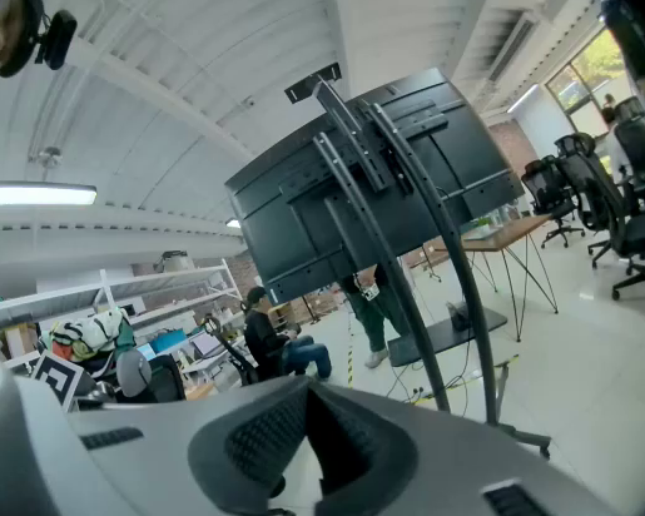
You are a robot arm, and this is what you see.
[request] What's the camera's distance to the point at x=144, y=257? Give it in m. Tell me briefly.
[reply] 2.39 m.
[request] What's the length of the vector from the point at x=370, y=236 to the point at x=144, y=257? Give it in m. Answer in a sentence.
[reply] My estimate is 3.55 m.
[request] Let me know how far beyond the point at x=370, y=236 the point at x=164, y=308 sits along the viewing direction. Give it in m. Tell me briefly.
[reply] 1.12 m.
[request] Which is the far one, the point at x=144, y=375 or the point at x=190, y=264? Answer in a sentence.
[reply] The point at x=190, y=264 lies farther out.
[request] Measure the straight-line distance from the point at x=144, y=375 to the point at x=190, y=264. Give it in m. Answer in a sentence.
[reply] My estimate is 2.54 m.
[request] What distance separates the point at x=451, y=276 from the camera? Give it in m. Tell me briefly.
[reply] About 2.92 m.
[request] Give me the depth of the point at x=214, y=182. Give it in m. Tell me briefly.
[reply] Roughly 2.49 m from the viewpoint.
